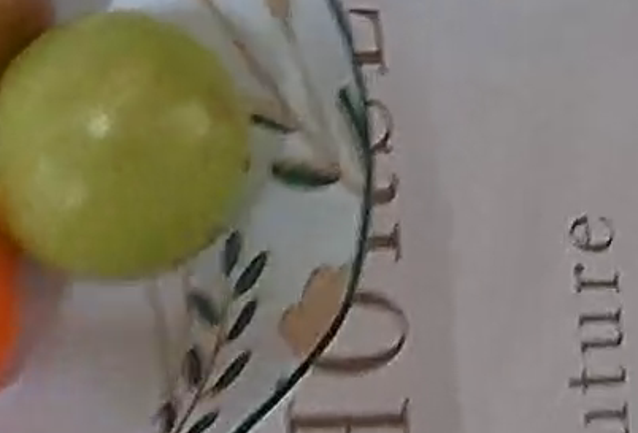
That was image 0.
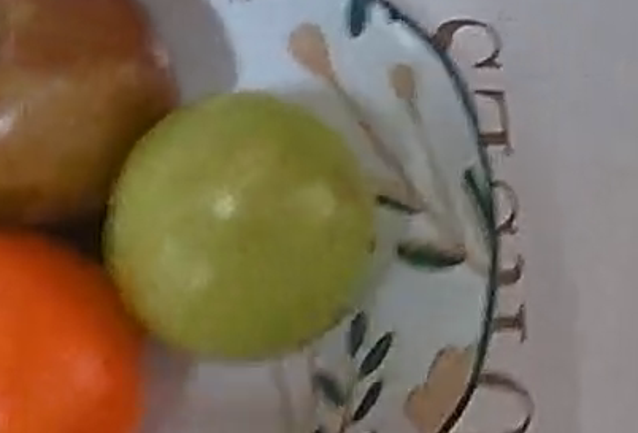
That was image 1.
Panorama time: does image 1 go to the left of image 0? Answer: Yes
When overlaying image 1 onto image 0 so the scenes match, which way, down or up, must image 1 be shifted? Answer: Up
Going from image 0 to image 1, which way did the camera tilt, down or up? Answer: Up
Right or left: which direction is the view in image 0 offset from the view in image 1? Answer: Right
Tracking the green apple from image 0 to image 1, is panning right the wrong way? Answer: No
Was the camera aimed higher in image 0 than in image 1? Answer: No
